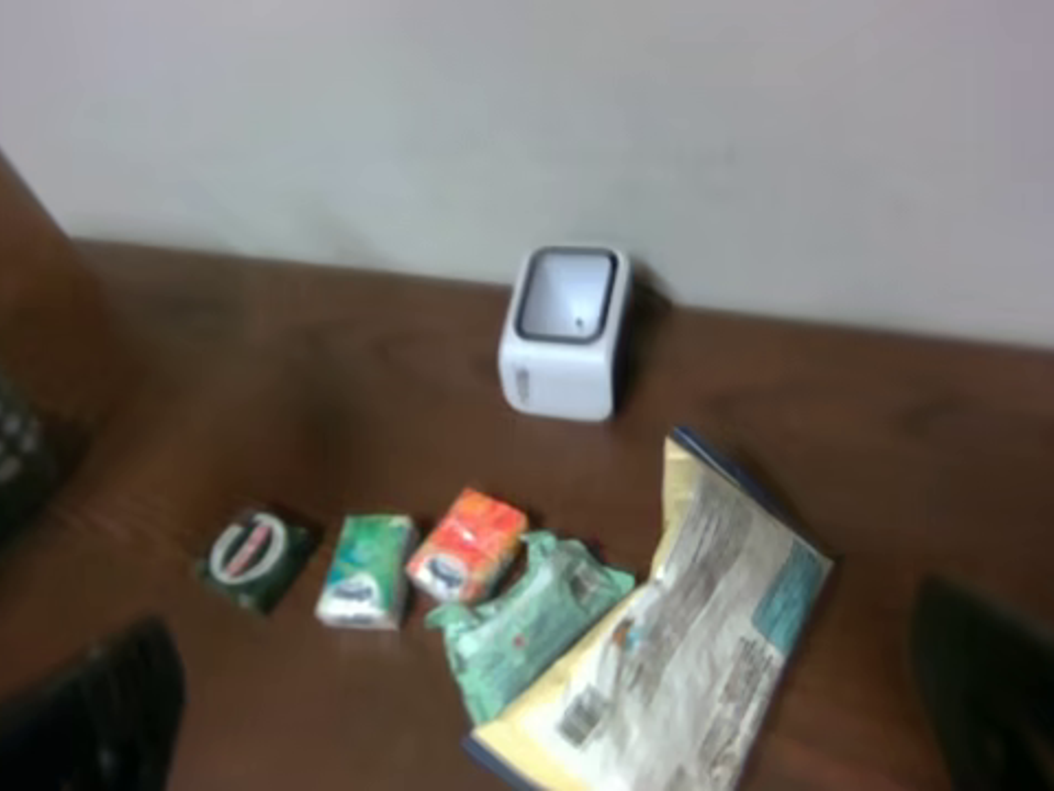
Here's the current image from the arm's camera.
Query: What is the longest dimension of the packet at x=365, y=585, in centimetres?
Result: I'd put the packet at x=365, y=585 at 7.6 cm.
